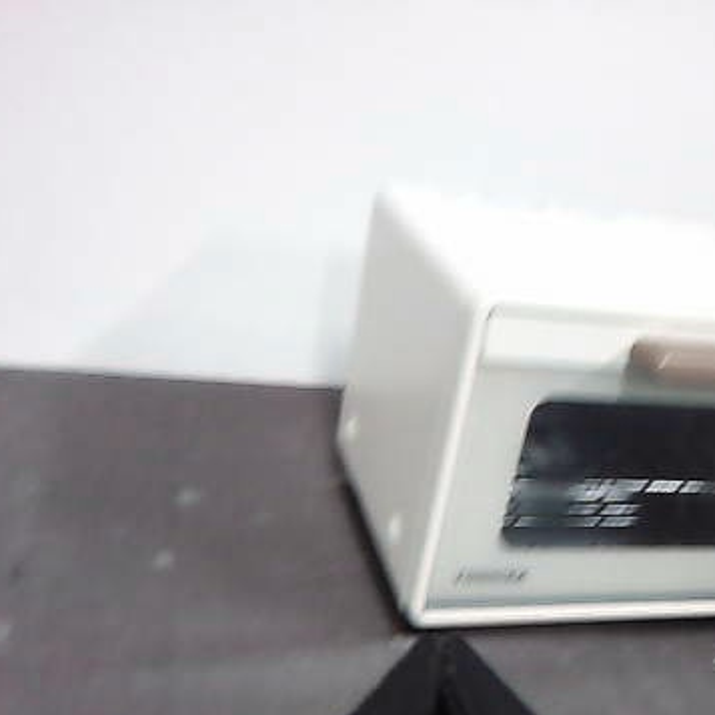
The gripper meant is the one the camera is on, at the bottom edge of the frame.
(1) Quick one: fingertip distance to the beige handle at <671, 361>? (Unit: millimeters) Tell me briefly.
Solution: 330 millimetres in a straight line.
